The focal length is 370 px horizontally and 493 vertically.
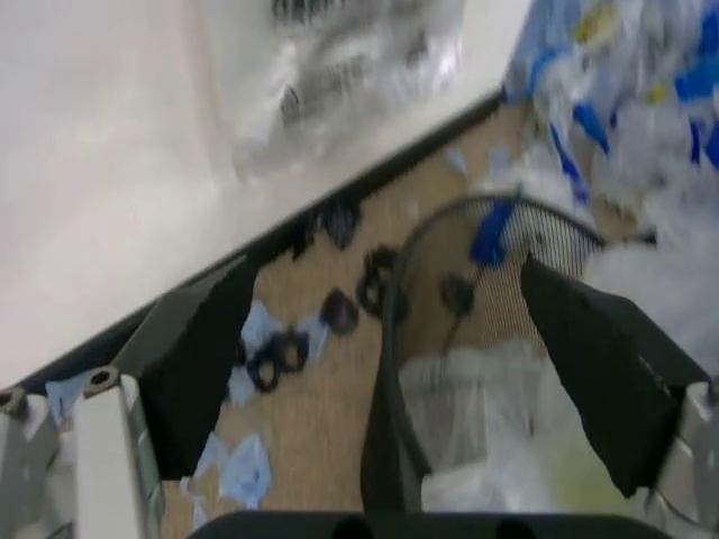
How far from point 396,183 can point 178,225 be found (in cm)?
39.8

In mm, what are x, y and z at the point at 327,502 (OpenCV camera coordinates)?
(-35, 203, 429)

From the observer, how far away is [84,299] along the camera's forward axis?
376mm

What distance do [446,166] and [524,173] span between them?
16.1 cm

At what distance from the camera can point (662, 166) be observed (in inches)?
26.47

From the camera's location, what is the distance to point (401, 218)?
649 mm

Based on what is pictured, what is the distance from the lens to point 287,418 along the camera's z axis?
0.462 metres

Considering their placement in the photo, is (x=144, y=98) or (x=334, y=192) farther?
(x=334, y=192)

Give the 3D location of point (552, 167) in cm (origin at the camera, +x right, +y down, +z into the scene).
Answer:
(32.6, -13.1, 60.7)

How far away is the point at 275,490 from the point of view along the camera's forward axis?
0.422 meters

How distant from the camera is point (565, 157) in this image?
0.770 m

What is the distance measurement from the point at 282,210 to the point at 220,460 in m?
0.254

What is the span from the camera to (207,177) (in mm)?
397

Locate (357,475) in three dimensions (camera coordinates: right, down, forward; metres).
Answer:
(0.001, 0.189, 0.450)

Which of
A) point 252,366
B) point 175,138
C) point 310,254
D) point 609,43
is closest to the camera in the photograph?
point 175,138

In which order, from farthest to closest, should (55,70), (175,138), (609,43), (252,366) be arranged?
(609,43)
(252,366)
(175,138)
(55,70)

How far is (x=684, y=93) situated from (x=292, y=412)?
84.7 cm

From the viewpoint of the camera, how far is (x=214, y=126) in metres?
0.364

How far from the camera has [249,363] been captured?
1.569ft

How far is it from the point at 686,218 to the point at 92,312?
2.992ft

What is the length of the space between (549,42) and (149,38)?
0.868 m

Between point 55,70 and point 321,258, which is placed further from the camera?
point 321,258
